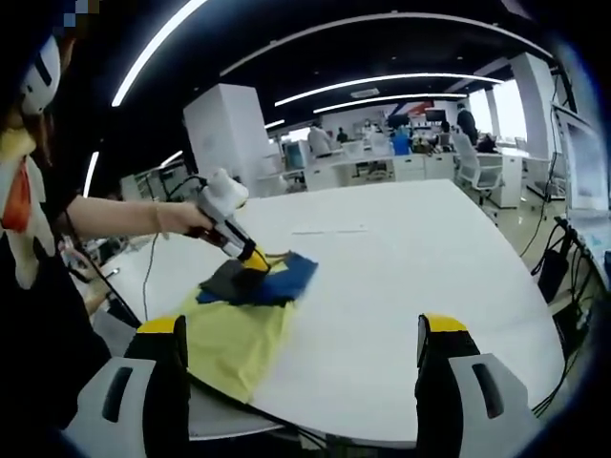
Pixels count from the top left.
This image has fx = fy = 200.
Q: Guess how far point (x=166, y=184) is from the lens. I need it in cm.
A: ~506.0 centimetres
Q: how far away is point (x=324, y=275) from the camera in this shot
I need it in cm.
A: ~48.2 centimetres
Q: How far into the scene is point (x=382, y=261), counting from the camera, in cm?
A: ~46.5 centimetres
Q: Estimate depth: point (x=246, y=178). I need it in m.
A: ~3.079 metres
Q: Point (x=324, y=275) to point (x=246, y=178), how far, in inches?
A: ~114.4 inches
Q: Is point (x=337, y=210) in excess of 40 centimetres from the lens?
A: Yep
